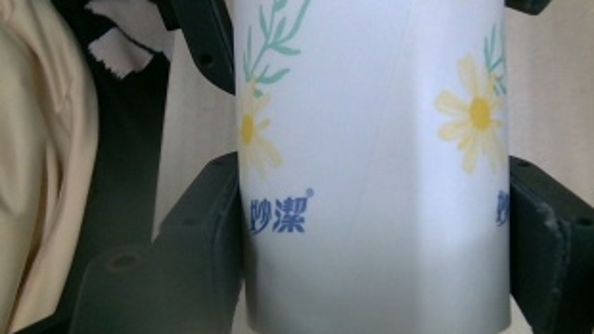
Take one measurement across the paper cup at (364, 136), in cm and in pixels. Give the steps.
True size ≈ 4.5 cm
Edges: (238, 138), (506, 134)
Size in the image = √((506 − 238)² + (138 − 134)²) = 268 px
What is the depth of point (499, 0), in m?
0.070
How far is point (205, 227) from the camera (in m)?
0.060
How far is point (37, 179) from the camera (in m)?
0.210
